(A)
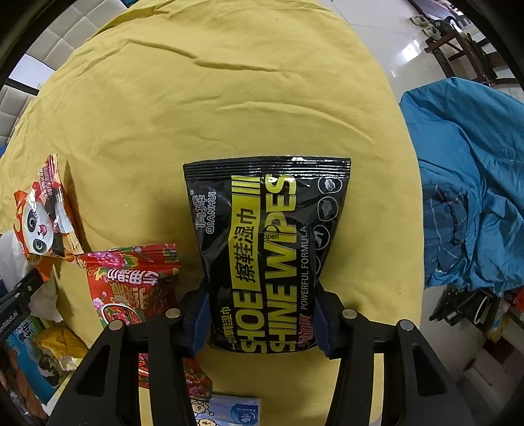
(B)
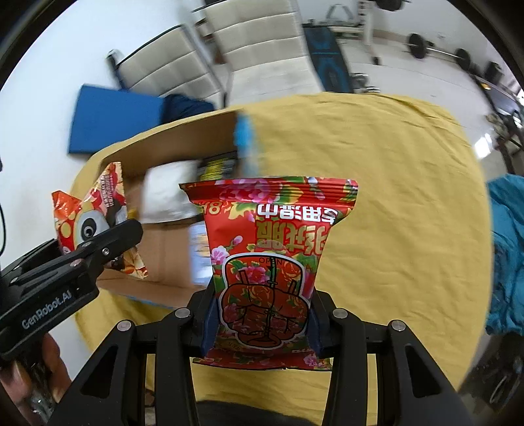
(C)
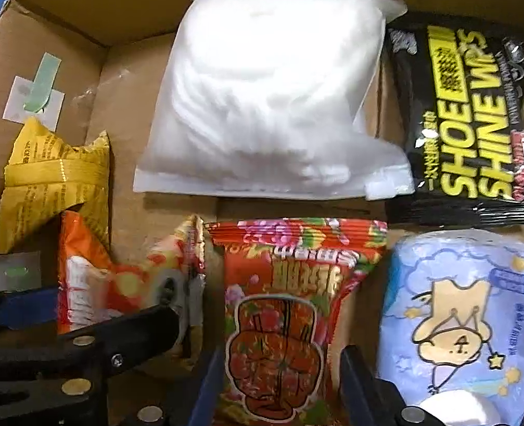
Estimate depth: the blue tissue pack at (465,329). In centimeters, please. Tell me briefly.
9.8 centimetres or so.

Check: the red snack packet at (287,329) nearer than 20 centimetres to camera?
yep

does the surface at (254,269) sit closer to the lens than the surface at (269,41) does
nope

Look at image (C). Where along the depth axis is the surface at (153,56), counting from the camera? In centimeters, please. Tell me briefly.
Somewhere near 18.3 centimetres.

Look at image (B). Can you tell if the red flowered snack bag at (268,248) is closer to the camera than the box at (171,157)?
yep

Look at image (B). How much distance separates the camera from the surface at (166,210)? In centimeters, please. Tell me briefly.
About 30.7 centimetres.

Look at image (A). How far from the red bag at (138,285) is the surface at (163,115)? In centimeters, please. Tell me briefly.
About 10.0 centimetres, straight-line.

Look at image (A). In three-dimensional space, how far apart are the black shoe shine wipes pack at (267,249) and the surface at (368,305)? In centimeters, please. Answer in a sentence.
It's about 8.8 centimetres.

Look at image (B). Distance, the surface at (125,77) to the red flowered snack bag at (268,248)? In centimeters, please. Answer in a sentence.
I get 101.5 centimetres.

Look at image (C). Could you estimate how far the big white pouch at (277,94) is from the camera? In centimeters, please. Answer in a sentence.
The big white pouch at (277,94) sits about 10.5 centimetres away.

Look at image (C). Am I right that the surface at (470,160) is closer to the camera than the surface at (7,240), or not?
yep

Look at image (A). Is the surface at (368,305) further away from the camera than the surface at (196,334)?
yep

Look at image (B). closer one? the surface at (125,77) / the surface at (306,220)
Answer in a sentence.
The surface at (306,220) is closest.

